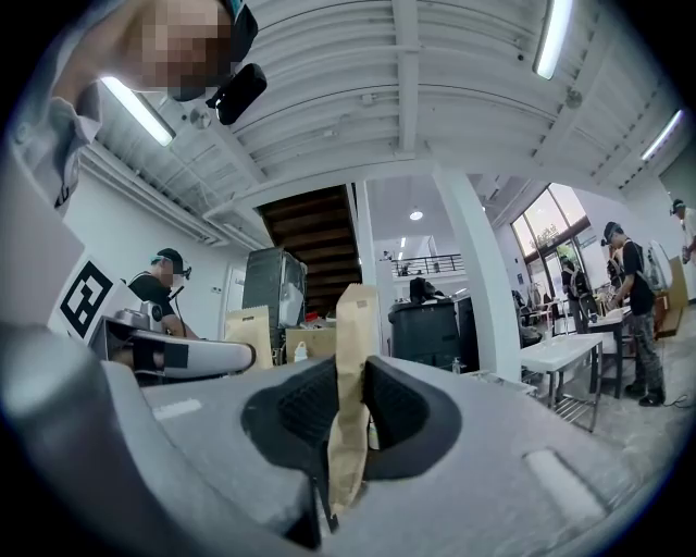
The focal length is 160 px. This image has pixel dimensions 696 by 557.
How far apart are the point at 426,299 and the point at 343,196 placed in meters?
1.55

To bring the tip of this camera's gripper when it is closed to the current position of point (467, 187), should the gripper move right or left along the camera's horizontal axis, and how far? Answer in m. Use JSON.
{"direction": "right", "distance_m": 1.028}

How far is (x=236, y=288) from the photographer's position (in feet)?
9.59

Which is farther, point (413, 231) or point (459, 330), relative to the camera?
point (413, 231)

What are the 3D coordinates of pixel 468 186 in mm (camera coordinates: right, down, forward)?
(1038, -778, 1194)

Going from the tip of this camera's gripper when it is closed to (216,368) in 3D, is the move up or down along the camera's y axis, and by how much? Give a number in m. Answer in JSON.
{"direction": "down", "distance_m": 0.024}

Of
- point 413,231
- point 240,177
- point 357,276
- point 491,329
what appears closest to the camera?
point 491,329

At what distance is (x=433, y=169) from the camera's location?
1496mm

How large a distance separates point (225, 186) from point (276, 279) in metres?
1.56

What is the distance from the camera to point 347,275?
2.88m

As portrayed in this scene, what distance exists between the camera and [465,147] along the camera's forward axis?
1360 millimetres

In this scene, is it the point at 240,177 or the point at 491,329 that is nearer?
the point at 491,329

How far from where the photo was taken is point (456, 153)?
1346 mm

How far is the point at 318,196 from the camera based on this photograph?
6.620 ft

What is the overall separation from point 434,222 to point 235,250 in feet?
24.94

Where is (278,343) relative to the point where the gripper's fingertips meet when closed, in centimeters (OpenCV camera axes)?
(-68.3, 60.6, 130.7)

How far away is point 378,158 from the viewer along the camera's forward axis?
1455 millimetres

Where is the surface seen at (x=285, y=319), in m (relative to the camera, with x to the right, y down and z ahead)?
(-0.642, 0.442, 1.494)

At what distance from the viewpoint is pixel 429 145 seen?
56.56 inches

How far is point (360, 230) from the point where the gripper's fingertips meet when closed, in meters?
1.47

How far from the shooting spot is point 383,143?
1.51 m

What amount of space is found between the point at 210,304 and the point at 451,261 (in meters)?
7.92

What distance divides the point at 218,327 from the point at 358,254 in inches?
110.76

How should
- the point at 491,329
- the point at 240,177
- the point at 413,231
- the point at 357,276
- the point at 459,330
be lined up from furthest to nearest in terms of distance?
the point at 413,231 > the point at 357,276 > the point at 240,177 > the point at 459,330 > the point at 491,329

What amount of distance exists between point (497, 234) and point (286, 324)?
27.884ft

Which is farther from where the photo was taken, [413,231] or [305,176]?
[413,231]

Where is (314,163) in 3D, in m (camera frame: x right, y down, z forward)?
(-0.407, -1.202, 1.588)
